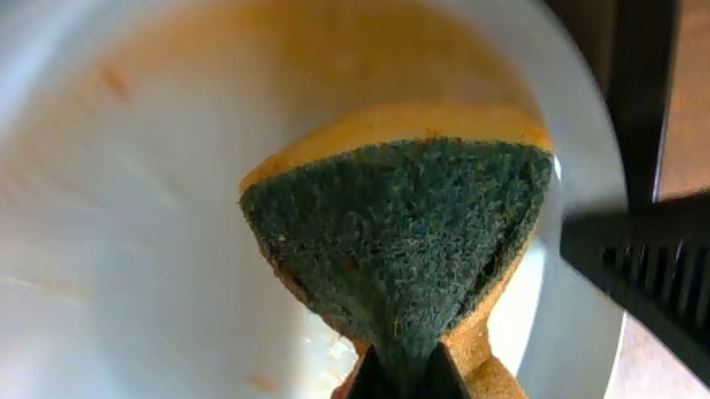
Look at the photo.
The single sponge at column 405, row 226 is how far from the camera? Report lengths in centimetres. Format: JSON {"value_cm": 8.7}
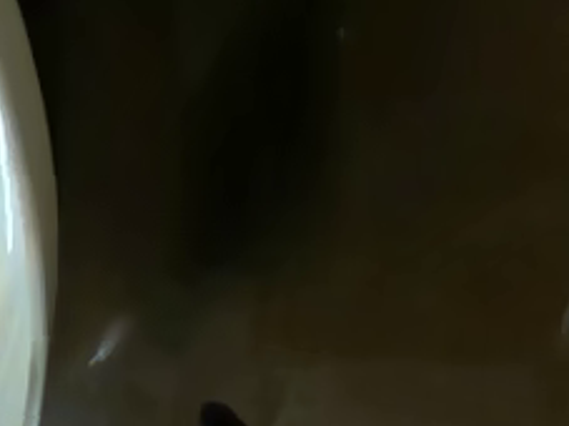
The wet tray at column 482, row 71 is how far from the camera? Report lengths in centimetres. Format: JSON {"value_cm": 8.8}
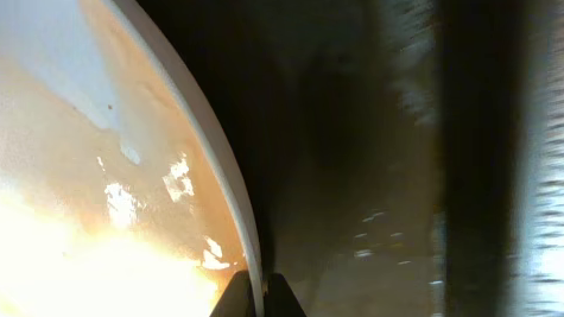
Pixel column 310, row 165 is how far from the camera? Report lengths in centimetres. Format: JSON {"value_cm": 8.6}
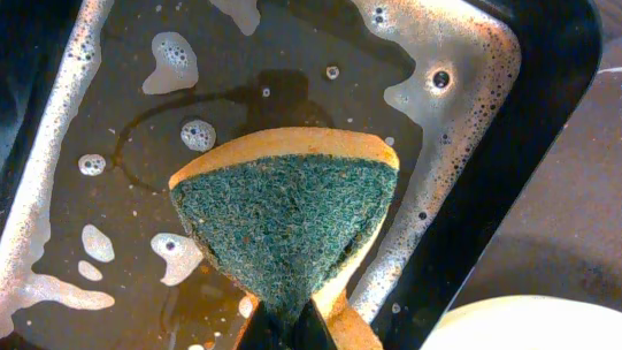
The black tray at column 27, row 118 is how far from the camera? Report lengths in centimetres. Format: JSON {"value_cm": 14.7}
